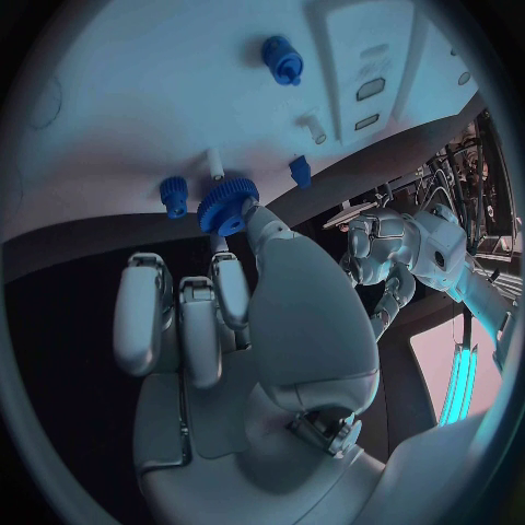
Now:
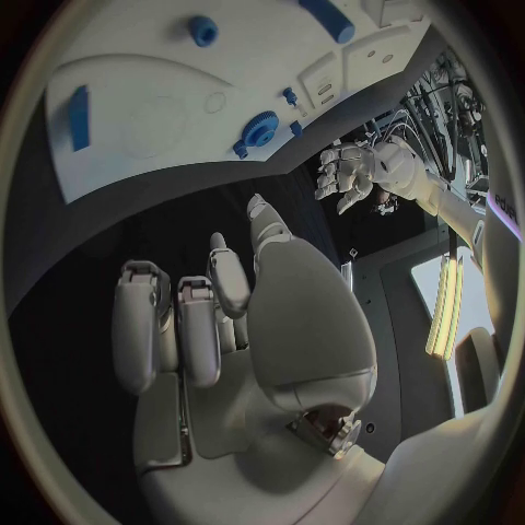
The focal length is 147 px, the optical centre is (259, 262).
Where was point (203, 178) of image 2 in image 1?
[139, 233]
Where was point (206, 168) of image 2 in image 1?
[131, 222]
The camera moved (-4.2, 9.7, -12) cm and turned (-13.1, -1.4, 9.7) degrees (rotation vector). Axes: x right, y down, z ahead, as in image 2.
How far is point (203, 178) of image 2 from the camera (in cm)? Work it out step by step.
Same point in image 1: (139, 233)
Lens distortion: too large to triangulate
Depth ≈ 26.2 cm
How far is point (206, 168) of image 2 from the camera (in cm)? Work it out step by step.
Same point in image 1: (131, 222)
Lens distortion: too large to triangulate
Depth ≈ 23.1 cm
